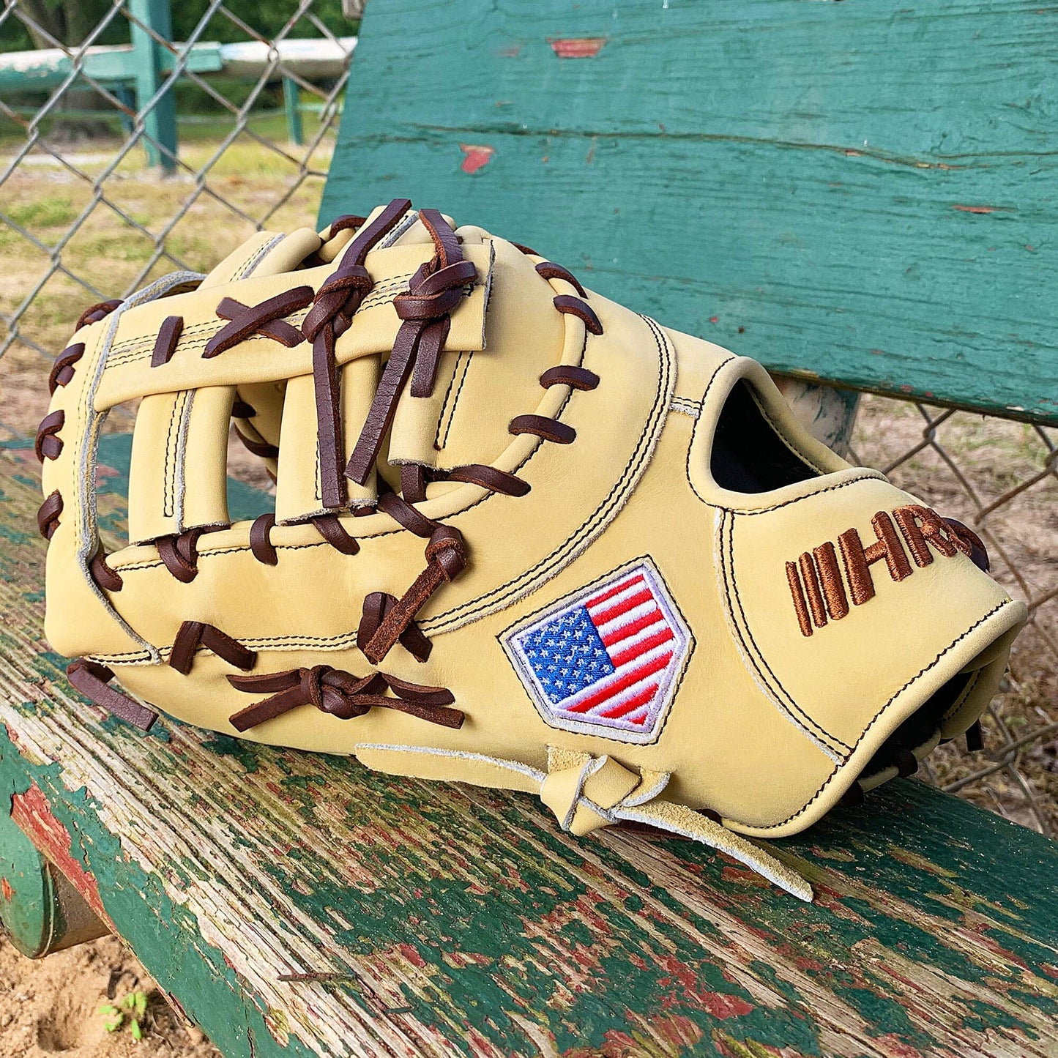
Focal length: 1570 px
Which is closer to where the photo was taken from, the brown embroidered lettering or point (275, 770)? I'd say the brown embroidered lettering.
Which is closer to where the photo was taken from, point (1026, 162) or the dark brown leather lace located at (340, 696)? I'd say the dark brown leather lace located at (340, 696).
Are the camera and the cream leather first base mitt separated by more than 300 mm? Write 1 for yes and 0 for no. 1
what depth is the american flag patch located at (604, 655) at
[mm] Looks like 480 mm.
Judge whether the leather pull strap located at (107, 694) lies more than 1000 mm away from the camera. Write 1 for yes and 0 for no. 0
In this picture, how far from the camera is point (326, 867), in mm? Depth: 485 mm.
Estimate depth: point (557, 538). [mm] 477 mm.
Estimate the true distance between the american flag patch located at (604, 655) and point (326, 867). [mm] About 108 mm, straight-line.
